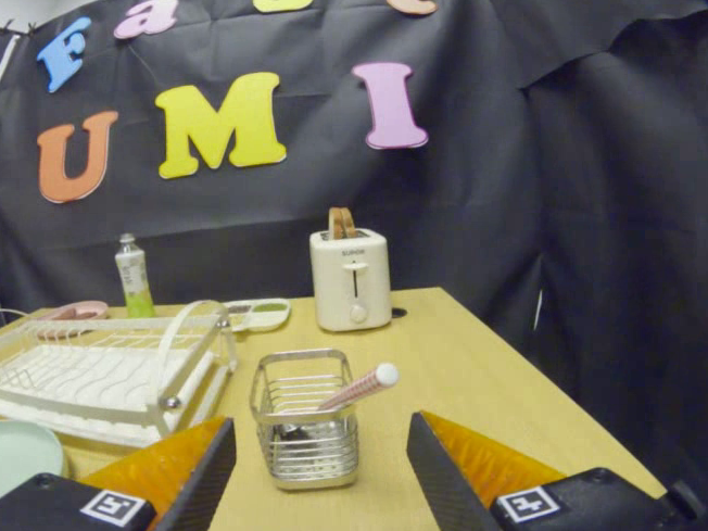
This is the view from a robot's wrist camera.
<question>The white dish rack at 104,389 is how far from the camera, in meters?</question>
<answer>0.376 meters</answer>
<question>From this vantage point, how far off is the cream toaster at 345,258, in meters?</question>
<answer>0.485 meters</answer>
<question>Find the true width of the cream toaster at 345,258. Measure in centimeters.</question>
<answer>10.9 centimeters</answer>
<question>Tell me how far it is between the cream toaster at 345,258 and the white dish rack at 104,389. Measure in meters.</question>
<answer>0.394 meters</answer>
